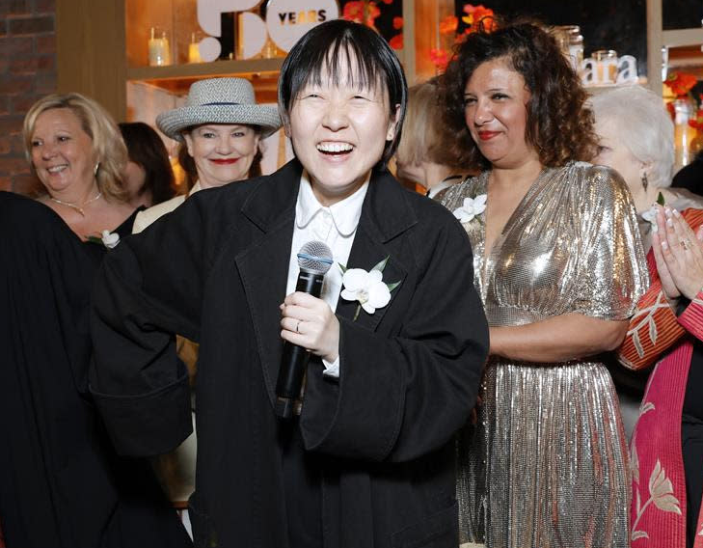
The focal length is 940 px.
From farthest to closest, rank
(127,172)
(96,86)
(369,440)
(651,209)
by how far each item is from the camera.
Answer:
(96,86) → (127,172) → (651,209) → (369,440)

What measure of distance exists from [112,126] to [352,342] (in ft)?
7.74

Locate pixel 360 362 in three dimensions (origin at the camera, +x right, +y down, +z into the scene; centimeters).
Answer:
(1, 13, 136)

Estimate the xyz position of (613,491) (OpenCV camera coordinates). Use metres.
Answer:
(0.59, 0.49, 2.11)

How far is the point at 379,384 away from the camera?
54.1 inches

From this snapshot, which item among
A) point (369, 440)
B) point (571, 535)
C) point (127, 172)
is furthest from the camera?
point (127, 172)

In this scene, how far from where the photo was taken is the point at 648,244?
262 cm

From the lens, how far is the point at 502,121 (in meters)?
2.29

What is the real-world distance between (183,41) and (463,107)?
3019 mm

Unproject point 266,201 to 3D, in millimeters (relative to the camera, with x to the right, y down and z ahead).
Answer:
(-146, -125, 1622)

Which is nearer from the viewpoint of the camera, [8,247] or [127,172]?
[8,247]

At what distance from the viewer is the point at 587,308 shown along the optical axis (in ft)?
6.97

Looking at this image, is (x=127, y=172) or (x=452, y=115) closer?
(x=452, y=115)

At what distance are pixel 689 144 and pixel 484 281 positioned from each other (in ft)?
8.58

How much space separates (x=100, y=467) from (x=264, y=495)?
2.87ft

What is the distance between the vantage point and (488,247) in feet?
7.48

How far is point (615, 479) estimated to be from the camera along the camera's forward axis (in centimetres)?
212

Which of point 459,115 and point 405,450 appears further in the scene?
point 459,115

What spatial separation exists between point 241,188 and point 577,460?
40.1 inches

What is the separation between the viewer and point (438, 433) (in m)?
1.45

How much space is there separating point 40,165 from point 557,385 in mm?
2071

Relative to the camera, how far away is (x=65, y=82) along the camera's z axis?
16.3ft

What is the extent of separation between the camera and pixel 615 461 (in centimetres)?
213
